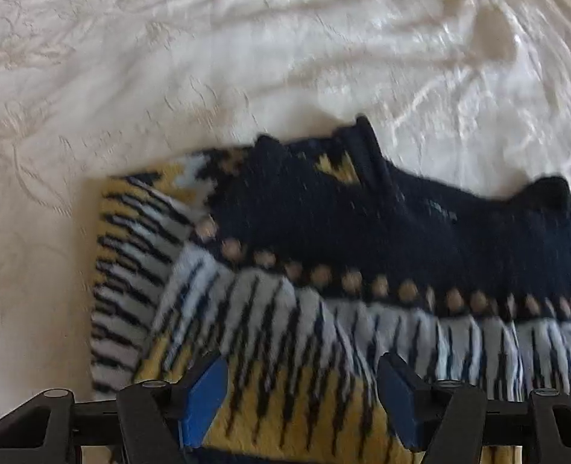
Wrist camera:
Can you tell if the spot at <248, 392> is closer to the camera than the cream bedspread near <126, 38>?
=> yes
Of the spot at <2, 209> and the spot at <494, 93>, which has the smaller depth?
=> the spot at <2, 209>
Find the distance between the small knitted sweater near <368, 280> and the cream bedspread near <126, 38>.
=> about 24.9 cm
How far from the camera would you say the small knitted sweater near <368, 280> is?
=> about 22.5 cm
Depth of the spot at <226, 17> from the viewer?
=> about 33.7 cm
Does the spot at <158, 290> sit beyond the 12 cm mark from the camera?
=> yes
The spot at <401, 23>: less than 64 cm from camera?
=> yes
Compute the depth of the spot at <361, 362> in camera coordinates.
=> about 20.0 cm
